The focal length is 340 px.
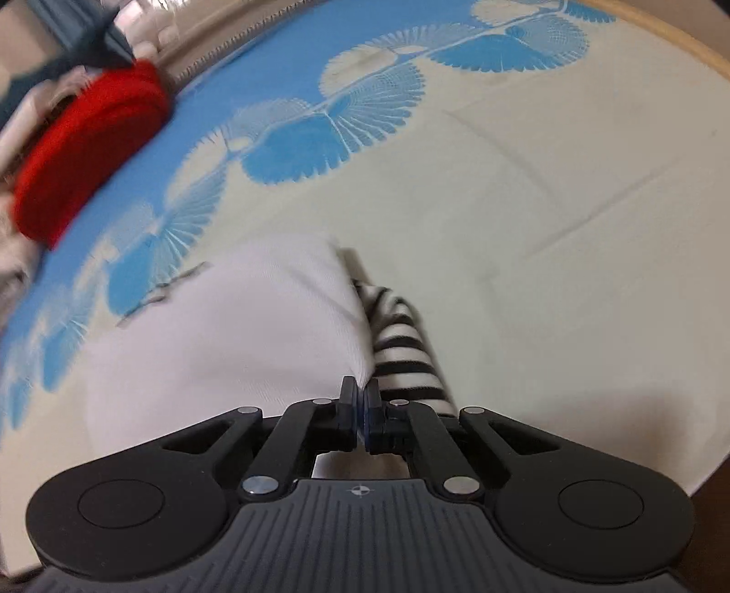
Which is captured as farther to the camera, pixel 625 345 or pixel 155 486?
pixel 625 345

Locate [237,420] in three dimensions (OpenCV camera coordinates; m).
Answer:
(-0.033, 0.031, 0.083)

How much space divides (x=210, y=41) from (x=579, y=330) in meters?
1.378

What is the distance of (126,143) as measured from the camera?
653 mm

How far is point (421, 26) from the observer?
1.457 ft

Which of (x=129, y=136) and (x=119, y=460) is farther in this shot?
(x=129, y=136)

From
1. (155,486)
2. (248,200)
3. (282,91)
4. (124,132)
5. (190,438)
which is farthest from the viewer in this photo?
(124,132)

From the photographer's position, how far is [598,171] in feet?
0.710

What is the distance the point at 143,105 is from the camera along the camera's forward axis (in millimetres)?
620

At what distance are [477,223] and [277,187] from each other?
22.2cm

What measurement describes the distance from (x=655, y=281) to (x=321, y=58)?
611 millimetres

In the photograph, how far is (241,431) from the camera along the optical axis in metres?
0.077

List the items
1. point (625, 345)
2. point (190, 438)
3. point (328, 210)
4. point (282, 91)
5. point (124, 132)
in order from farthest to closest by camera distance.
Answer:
point (124, 132), point (282, 91), point (328, 210), point (625, 345), point (190, 438)

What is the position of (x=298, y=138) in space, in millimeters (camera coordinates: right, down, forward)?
(-81, -209, 384)

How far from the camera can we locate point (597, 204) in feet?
0.676

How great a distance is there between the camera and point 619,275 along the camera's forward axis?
181 millimetres

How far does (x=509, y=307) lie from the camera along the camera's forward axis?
203 millimetres

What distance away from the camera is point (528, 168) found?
9.55 inches

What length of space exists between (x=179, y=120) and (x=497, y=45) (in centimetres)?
71.7

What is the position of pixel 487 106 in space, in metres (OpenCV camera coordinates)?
(0.128, -0.206, 0.293)

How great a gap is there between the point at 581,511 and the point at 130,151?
1.019 metres

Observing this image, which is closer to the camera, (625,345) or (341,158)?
(625,345)

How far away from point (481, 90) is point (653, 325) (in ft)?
0.979
